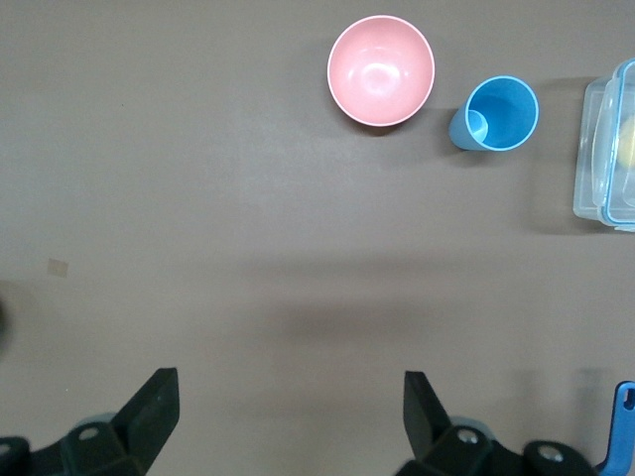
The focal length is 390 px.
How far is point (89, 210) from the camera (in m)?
0.562
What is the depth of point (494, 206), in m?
0.551
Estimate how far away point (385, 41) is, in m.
0.503
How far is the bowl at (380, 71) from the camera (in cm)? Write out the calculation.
Actual size ≈ 13.6 cm
Edge pixels: (327, 70), (434, 70)
Size in the image = 434 - 327 = 107 px
Distance from the camera = focal length × actual size / size in the image = 390 × 13.6 / 107 = 49.6 cm
